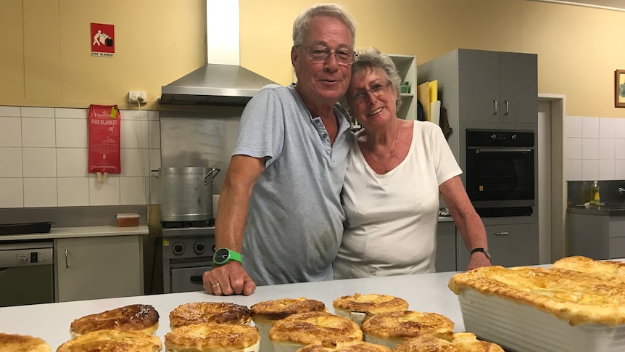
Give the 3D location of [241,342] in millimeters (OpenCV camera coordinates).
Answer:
(-94, 222, 625)

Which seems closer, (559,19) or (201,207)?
(201,207)

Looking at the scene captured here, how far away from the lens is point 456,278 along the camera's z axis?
0.78 metres

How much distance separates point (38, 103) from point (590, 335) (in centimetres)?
352

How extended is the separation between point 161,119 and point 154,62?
41cm

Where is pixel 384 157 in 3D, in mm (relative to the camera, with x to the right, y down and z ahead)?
(244, -64, 1587)

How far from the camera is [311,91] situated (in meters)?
1.46

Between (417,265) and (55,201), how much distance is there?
2778mm

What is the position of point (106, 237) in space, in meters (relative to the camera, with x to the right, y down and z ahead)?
(-1.24, 0.37, 2.82)

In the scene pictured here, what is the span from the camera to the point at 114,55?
11.0ft

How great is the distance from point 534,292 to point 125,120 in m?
3.20

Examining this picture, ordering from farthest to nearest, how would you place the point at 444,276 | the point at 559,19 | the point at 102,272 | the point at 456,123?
the point at 559,19
the point at 456,123
the point at 102,272
the point at 444,276

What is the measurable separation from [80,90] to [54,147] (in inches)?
17.4

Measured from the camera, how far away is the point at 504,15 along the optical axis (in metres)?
4.23

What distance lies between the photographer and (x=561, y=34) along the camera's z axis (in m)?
4.37

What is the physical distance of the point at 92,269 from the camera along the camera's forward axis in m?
2.79

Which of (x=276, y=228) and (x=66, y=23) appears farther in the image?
(x=66, y=23)

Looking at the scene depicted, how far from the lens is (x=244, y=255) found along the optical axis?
1.46 m

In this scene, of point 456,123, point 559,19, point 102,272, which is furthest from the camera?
point 559,19

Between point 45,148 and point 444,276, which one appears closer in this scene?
point 444,276

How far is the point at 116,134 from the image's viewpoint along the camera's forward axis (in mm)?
3330

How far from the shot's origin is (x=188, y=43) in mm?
3473

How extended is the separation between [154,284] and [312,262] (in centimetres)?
230
